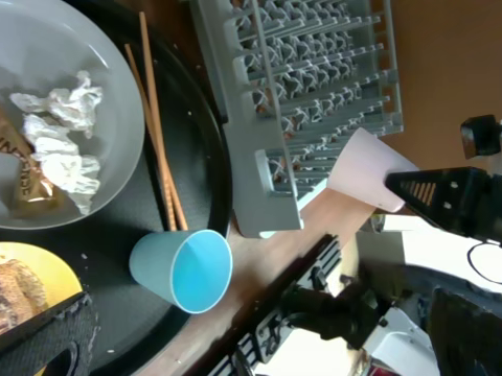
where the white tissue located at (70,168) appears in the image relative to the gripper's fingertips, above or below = above
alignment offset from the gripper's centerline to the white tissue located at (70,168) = 15.4 centimetres left, then 3.1 centimetres down
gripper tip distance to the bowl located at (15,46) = 29.9 centimetres
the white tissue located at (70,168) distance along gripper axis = 17.6 centimetres
